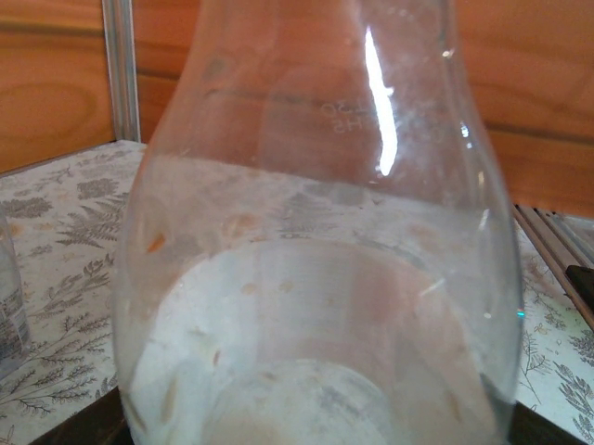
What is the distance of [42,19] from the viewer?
0.53 meters

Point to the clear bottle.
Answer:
(316, 278)

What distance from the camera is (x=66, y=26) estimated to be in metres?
0.57

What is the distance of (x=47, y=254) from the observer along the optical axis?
0.34m

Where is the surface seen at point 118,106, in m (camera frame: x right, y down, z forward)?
(-0.349, -0.226, 0.701)

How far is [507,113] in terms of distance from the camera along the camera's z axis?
1.835 feet

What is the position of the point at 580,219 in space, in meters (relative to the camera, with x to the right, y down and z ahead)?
(0.465, -0.004, 0.589)

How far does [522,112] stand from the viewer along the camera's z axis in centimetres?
55.5

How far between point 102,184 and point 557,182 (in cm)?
69.9

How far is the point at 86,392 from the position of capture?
21.9 cm

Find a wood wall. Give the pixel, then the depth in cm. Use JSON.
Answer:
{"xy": [56, 83], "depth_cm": 57.8}

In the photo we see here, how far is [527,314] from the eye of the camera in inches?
13.59

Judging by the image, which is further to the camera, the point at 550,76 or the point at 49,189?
the point at 550,76

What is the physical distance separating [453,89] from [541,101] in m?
0.14

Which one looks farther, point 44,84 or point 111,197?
point 44,84

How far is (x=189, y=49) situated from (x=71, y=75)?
20.1cm

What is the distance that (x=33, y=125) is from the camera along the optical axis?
55.9 cm

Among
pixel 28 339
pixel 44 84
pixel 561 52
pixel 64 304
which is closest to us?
pixel 28 339

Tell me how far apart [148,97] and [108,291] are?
1.689 feet
